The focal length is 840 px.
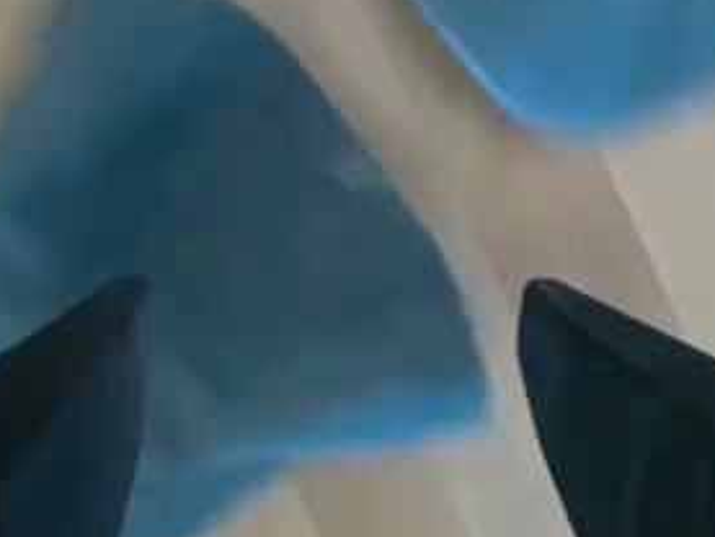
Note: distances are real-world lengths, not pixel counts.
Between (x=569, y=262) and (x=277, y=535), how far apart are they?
137mm

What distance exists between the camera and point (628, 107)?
0.266 m

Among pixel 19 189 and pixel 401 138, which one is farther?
pixel 401 138

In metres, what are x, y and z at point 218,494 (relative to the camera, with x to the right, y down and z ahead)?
(-0.047, 0.074, 0.279)

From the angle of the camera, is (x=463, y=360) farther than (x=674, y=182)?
No

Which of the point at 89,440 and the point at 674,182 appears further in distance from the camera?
the point at 674,182

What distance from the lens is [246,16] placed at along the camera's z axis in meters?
0.260

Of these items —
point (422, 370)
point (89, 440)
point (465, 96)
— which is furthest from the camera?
point (465, 96)

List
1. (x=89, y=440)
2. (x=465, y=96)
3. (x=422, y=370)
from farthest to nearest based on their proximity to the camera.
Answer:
(x=465, y=96) > (x=422, y=370) > (x=89, y=440)

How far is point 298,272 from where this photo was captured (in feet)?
0.855

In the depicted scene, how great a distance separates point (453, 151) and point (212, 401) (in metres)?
0.113

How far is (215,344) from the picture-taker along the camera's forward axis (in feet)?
0.825

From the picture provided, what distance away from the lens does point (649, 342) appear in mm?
95

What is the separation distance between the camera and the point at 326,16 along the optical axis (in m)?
0.277

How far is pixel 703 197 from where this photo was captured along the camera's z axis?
0.281 m

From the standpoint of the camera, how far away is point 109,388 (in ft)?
0.284

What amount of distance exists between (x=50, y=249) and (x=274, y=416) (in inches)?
3.35

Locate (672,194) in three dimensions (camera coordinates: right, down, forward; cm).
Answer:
(10.0, -2.4, 28.1)

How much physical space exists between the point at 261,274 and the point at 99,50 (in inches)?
3.36

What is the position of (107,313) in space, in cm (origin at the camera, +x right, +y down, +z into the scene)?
(-2.8, 0.5, 9.2)

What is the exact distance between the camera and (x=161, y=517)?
275mm

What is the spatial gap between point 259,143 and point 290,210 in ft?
0.078

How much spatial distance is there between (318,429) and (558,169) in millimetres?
116
